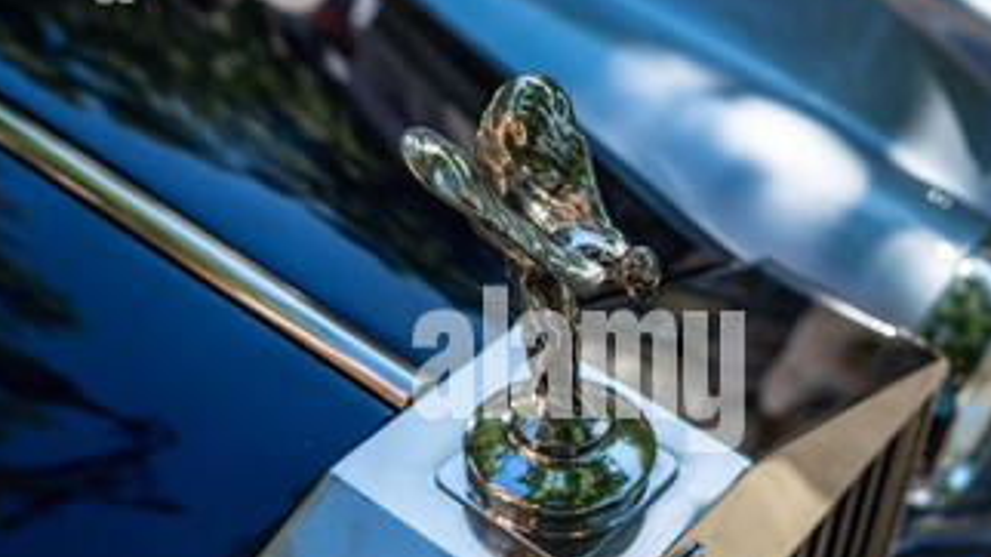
1. the depth at the chrome figurine?
527 mm
2. how far past point x=567, y=552 is point x=897, y=26, depth-wise
282 mm
3. How far away does point x=398, y=407 sit from the point where this was shot?
587 mm
4. How far from the camera would you say point x=737, y=315 is?
636 mm
